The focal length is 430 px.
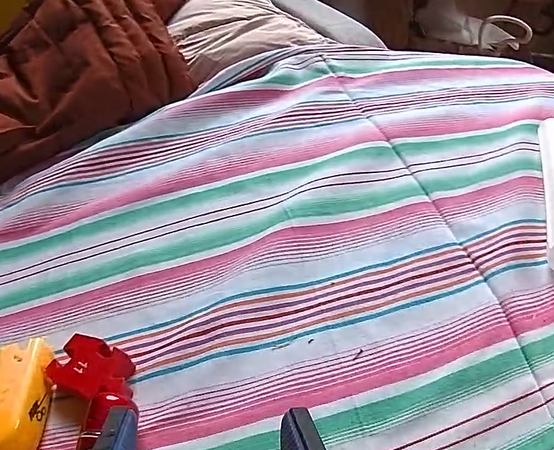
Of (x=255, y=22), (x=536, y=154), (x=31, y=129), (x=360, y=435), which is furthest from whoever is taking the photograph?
(x=255, y=22)

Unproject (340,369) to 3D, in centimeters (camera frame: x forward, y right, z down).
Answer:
(19.7, 3.2, 6.8)

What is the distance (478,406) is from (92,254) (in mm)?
247

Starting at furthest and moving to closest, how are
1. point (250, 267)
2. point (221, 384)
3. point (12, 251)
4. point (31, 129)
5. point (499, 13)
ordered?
point (499, 13) → point (31, 129) → point (12, 251) → point (250, 267) → point (221, 384)

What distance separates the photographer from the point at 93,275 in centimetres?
25.2

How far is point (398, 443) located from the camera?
167 mm

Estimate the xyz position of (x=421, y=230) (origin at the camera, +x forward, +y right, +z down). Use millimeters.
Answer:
(257, 90, 1)

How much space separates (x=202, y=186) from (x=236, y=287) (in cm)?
9.9

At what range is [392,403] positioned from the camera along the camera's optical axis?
0.595ft

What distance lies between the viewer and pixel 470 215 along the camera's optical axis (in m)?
0.27

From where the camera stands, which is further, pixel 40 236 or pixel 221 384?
pixel 40 236

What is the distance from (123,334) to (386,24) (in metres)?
0.77

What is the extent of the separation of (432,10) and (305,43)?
55.4 centimetres

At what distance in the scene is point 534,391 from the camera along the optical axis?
177 mm

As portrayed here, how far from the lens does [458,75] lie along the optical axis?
0.41 meters

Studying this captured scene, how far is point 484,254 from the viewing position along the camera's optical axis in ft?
0.79

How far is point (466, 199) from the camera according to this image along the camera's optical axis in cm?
27.7

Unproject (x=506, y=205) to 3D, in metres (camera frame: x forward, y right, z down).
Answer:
(0.269, 0.160, -0.020)

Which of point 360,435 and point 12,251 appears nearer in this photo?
point 360,435

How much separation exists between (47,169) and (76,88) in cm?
8.5

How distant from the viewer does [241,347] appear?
20.8cm

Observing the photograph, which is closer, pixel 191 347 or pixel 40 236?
pixel 191 347

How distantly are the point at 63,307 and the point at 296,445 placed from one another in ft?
0.65
